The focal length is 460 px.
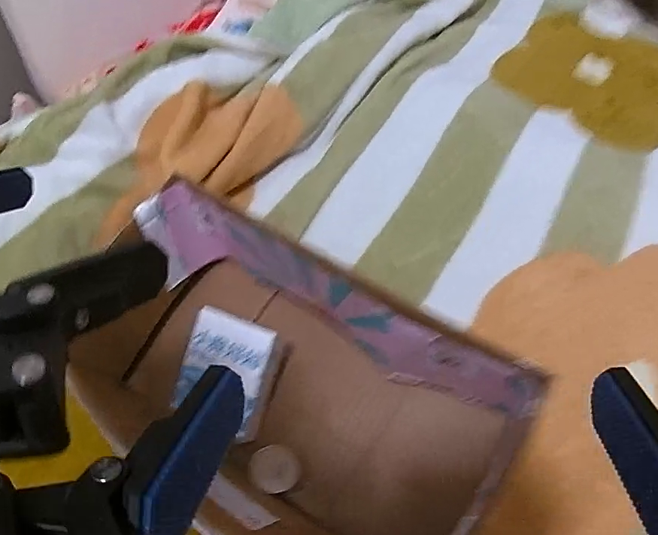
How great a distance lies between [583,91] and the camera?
0.466 metres

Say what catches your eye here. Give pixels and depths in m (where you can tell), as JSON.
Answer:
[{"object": "box", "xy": [436, 348], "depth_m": 0.257}, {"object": "pack", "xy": [229, 355]}]

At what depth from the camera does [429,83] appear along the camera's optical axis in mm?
492

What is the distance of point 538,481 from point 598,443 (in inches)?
2.06

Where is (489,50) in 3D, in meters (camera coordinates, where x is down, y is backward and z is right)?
(-0.295, -0.546, 0.209)

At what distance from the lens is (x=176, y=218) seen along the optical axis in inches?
14.41

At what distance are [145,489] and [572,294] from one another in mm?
351

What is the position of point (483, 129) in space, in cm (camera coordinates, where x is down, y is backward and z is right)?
(-14.2, -44.1, 15.7)

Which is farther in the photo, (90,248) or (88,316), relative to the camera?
(90,248)

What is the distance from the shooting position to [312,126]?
0.492 metres

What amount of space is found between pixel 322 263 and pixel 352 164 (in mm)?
205

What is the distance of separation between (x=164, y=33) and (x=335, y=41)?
43.9 cm

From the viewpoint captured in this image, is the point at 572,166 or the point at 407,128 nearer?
the point at 572,166

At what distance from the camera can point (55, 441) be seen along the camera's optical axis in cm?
7.3

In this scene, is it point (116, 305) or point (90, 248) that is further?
point (90, 248)

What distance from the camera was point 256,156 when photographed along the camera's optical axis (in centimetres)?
47.3

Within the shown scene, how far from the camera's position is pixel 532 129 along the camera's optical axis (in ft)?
1.428

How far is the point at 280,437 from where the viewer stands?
0.327 meters
